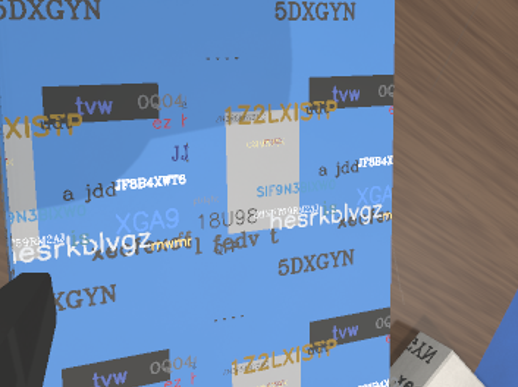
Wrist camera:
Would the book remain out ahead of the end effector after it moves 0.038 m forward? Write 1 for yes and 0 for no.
1
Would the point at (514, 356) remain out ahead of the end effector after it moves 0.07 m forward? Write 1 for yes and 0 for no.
1
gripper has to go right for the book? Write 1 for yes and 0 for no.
0
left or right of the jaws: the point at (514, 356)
right
